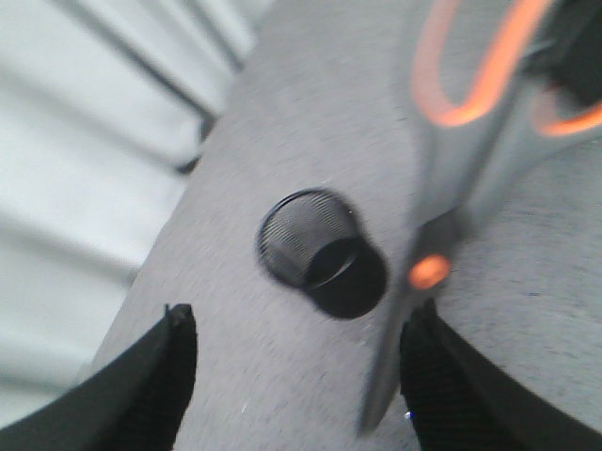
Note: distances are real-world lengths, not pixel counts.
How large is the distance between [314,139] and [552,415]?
1.578 feet

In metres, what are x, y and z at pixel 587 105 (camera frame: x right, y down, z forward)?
(0.089, -0.032, 0.146)

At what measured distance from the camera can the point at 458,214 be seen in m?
0.165

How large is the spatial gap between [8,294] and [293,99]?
1.217ft

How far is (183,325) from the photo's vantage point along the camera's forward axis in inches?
3.88

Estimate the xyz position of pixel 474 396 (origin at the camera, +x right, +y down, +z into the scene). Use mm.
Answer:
(28, 31, 76)

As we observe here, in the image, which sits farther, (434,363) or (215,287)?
(215,287)

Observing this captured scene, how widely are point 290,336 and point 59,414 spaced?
376 mm

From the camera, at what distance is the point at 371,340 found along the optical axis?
15.76 inches

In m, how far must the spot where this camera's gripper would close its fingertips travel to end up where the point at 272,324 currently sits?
0.339

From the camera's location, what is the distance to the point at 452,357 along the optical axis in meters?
0.088

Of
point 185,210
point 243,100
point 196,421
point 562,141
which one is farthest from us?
point 243,100

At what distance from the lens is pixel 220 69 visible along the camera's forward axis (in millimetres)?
648

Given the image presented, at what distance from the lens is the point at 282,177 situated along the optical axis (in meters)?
0.530

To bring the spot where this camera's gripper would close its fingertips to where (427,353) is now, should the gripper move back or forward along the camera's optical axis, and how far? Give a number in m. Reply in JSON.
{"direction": "back", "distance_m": 0.020}

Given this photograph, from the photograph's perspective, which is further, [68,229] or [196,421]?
[68,229]

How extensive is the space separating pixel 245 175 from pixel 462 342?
47.4 cm

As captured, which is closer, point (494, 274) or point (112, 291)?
point (494, 274)

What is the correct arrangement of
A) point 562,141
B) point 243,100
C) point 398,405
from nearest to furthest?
point 562,141 → point 398,405 → point 243,100

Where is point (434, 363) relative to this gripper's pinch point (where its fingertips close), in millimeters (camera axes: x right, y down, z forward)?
(27, -2, -23)

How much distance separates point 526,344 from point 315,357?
171mm

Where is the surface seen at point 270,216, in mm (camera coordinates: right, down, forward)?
(-26, 8, 387)

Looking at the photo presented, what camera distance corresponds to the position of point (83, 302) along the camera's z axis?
0.492 meters

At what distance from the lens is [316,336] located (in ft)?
1.381

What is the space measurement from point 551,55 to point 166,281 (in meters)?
0.462

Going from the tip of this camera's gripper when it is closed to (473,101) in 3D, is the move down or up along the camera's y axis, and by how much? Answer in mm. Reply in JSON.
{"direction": "up", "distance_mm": 67}

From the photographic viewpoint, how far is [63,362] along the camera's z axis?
494mm
